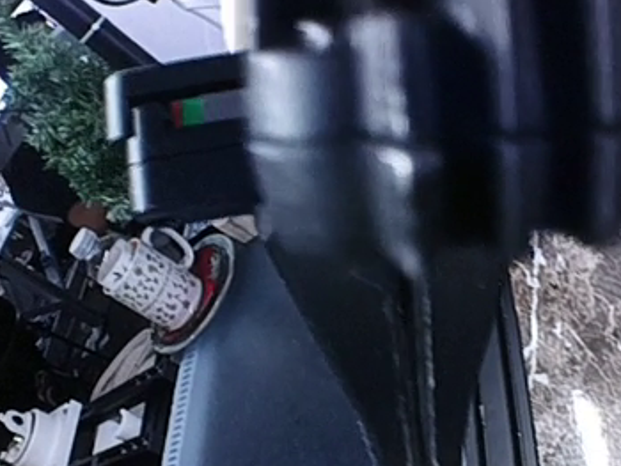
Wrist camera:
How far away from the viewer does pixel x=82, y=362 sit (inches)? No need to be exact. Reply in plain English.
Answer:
Pixel x=82, y=362 has a depth from the camera of 127 in.
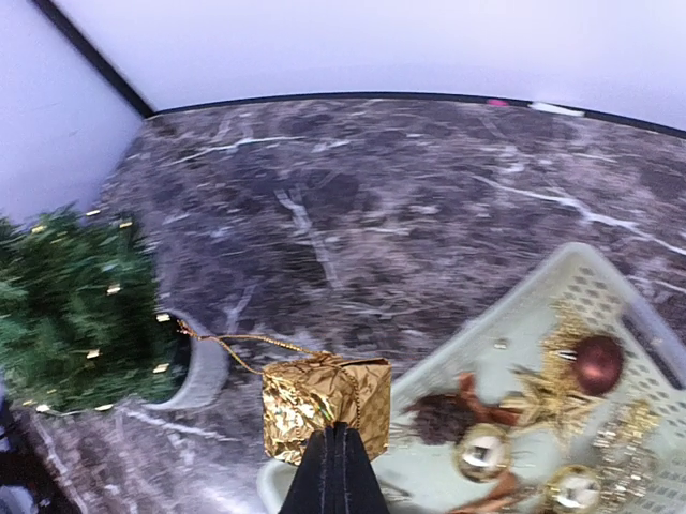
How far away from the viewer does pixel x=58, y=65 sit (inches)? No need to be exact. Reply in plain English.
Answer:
Pixel x=58, y=65 has a depth from the camera of 21 in.
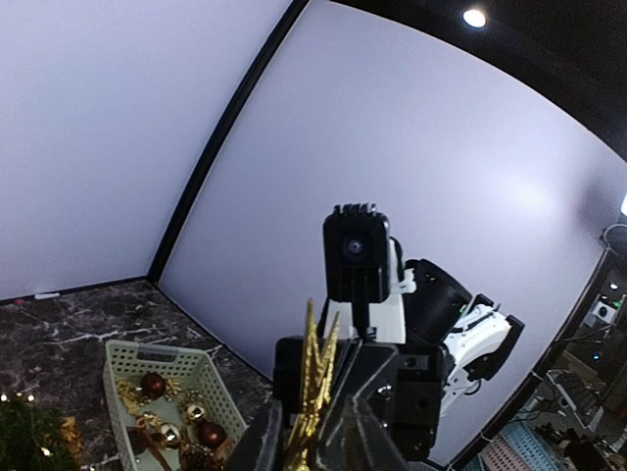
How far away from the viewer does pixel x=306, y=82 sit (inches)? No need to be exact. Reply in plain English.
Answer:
Pixel x=306, y=82 has a depth from the camera of 32 in.
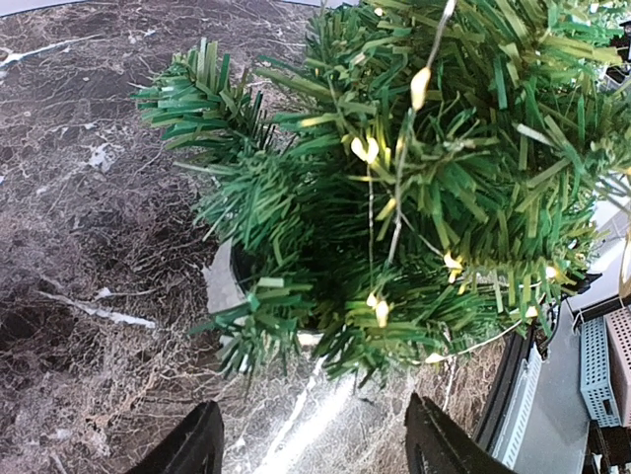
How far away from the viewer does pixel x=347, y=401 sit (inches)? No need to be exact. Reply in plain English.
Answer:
Pixel x=347, y=401 has a depth from the camera of 10 in.
